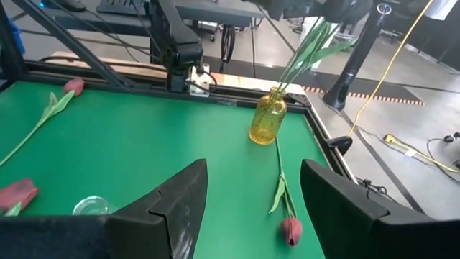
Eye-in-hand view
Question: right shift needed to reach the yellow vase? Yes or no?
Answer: yes

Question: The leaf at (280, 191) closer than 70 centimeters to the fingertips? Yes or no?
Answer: yes

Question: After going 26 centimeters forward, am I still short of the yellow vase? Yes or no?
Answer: yes

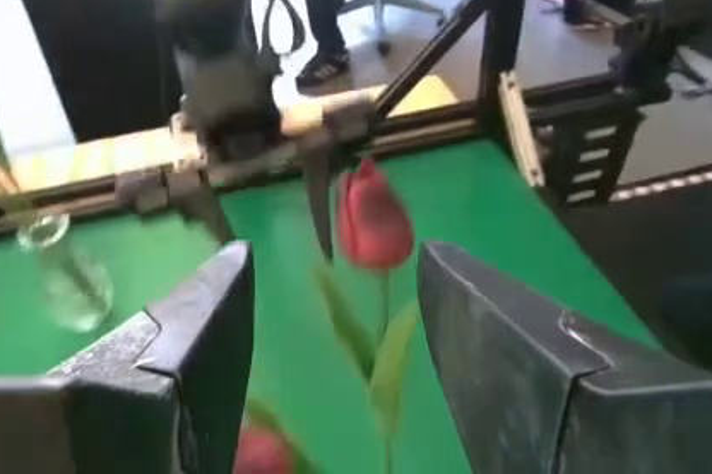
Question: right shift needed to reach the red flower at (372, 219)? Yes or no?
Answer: yes

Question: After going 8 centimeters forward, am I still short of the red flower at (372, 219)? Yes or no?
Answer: yes

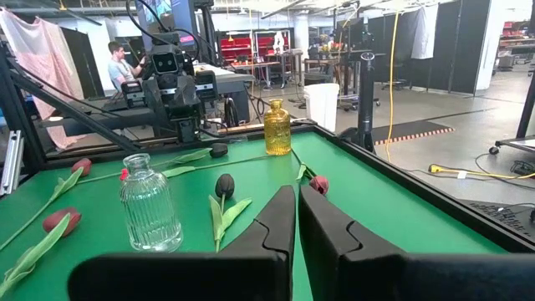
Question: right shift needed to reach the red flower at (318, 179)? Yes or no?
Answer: yes

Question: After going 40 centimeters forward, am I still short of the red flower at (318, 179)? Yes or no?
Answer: no

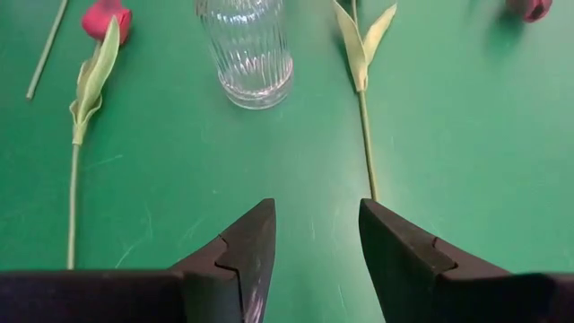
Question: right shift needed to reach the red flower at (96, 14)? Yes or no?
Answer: no

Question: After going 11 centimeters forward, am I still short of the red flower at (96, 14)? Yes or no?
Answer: yes

